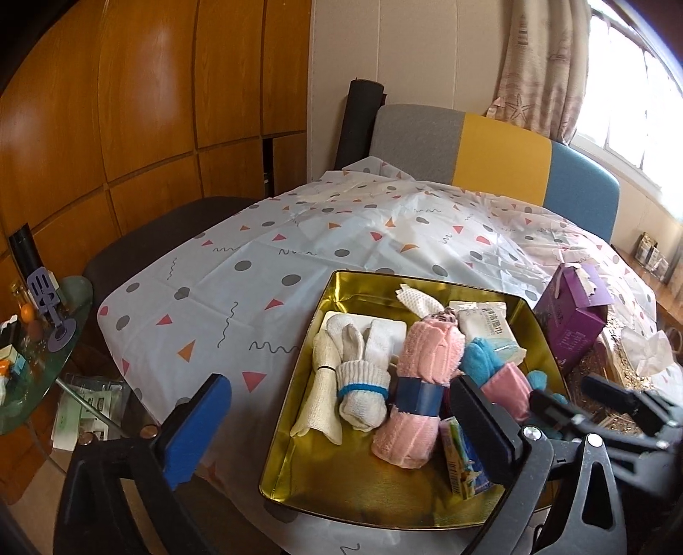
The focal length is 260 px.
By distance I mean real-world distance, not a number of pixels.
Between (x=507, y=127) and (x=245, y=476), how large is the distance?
47.98 inches

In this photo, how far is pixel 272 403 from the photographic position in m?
0.239

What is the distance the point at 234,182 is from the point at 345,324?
1042mm

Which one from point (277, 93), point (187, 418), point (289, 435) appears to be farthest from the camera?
point (277, 93)

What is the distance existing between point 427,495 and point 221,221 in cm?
69.4

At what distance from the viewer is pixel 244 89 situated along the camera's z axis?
31.88 inches

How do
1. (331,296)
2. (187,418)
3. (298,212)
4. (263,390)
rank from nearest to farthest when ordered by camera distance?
1. (187,418)
2. (263,390)
3. (331,296)
4. (298,212)

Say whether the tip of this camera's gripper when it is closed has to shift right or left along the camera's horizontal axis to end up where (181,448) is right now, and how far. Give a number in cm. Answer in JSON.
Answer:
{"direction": "left", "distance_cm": 5.1}

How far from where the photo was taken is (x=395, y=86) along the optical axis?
0.958 m

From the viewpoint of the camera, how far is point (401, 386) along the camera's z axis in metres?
0.206

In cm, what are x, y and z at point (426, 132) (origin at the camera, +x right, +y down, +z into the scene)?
(34.9, -66.7, 85.8)

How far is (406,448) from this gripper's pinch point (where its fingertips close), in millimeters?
106

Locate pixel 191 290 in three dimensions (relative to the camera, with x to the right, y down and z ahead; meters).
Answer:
(-0.239, -0.013, 0.378)

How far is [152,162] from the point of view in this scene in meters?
0.628

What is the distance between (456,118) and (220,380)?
1132mm

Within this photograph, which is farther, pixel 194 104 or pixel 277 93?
pixel 277 93

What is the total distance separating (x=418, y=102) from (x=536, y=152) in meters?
0.615

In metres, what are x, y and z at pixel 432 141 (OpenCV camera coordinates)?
(0.368, -0.619, 0.859)

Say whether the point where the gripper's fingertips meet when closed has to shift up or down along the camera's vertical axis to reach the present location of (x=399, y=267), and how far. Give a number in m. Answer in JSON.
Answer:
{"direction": "up", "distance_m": 0.084}

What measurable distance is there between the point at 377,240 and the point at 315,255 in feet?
0.419

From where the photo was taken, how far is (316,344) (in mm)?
250

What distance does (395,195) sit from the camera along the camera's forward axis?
0.632 m

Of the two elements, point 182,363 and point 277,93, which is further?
point 277,93

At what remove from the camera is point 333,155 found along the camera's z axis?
1344mm

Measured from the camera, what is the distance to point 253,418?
0.224 metres

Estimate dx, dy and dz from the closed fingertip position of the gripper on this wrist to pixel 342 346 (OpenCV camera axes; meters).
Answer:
(0.003, 0.009, 0.111)

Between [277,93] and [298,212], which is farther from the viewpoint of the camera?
[277,93]
